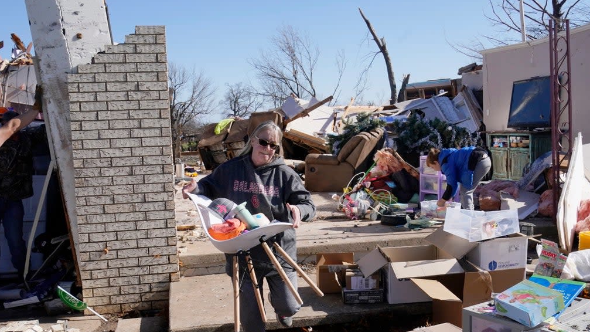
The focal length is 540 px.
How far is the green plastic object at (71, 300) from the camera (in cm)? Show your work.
Edge pixels: (55, 289), (86, 309)
True span ≈ 33.5 cm
Span in the image = √((86 - 55)² + (309 - 289)²) = 37 px
Distance from the camera = focal length × true span / span in the image = 540 × 33.5 / 37 = 488.9 cm
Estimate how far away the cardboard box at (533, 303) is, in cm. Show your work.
Edge pixels: (494, 298), (564, 307)
True span ≈ 39.1 cm
Span in the image = √((564 - 494)² + (307 - 298)²) = 71 px
Distance from the camera = focal length × true span / span in the image = 540 × 39.1 / 71 = 297.4 cm
